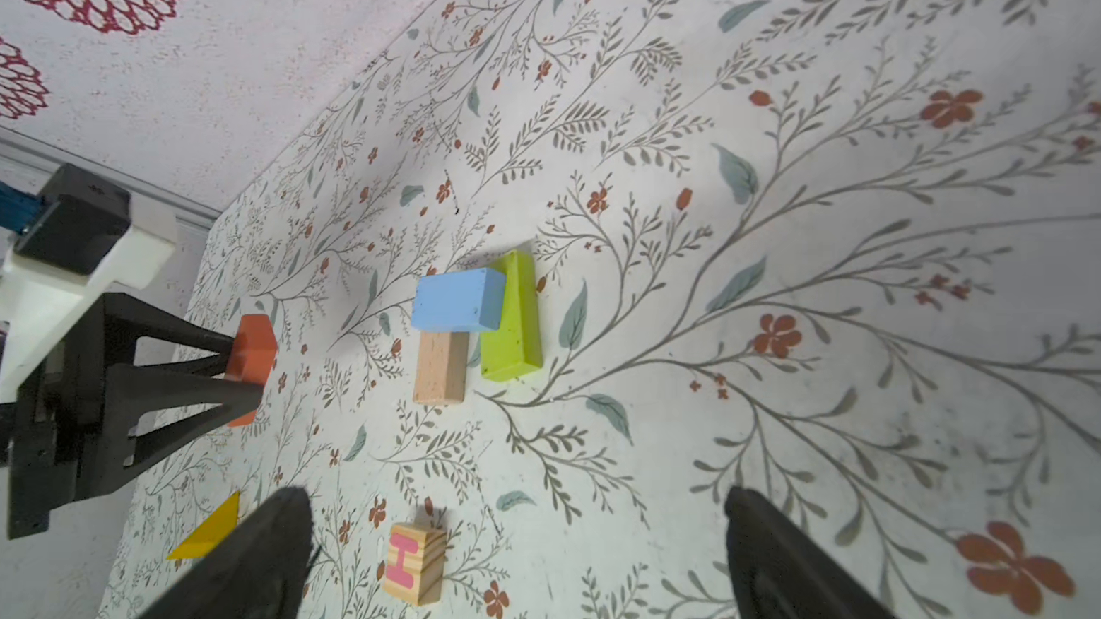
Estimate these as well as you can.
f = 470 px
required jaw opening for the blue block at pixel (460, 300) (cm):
3.1
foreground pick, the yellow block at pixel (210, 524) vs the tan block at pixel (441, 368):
tan block
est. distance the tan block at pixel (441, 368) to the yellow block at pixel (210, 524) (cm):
29.7
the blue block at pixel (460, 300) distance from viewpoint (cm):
25.2
